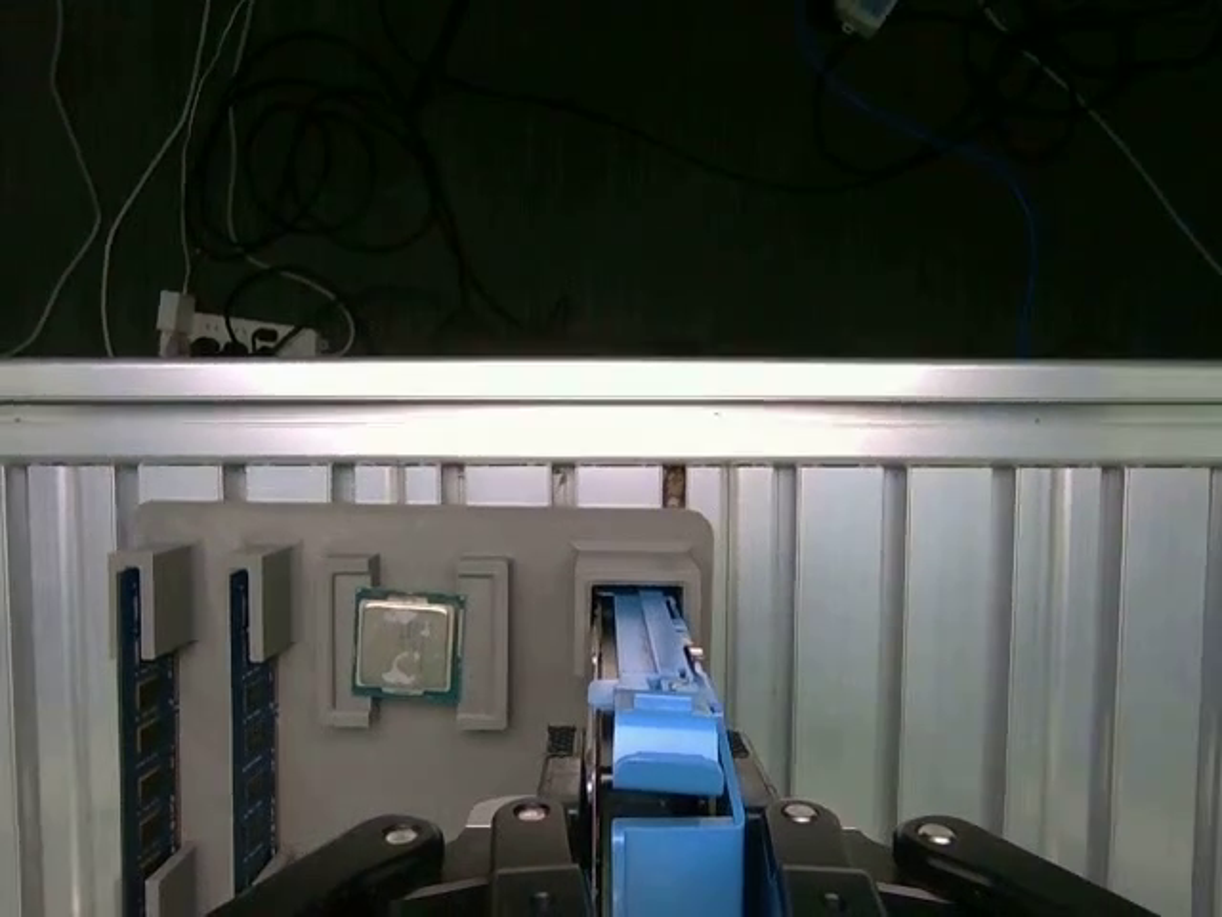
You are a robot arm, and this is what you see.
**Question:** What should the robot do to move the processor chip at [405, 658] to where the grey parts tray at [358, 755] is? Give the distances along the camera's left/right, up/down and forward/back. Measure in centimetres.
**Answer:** 2.1 cm left; 3.9 cm down; 1.4 cm forward

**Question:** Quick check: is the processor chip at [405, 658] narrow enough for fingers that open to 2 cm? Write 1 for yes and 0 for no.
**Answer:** 0

